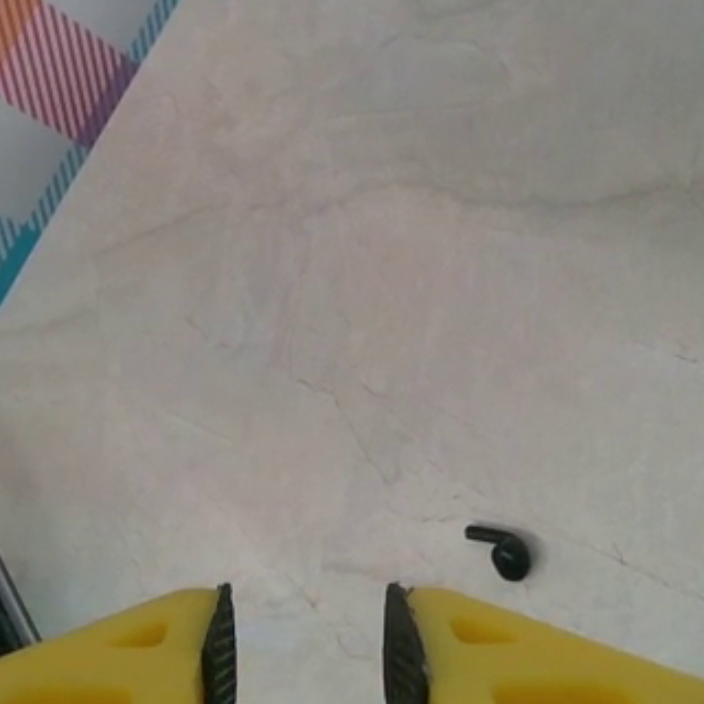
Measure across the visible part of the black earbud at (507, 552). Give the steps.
Real size: about 2.5 cm
Edges: (484, 525), (525, 573)
Size in the image = sqrt((525 - 484)^2 + (573 - 525)^2) = 63 px
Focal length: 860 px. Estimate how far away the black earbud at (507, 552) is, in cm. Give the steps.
Depth = focal length * real size / size in the image = 860 * 2.5 / 63 = 34.1 cm
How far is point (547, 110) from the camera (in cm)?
41.3
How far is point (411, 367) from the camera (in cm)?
41.2
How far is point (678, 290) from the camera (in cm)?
33.9
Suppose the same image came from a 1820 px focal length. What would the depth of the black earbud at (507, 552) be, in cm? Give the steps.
Depth = focal length * real size / size in the image = 1820 * 2.5 / 63 = 72.2 cm
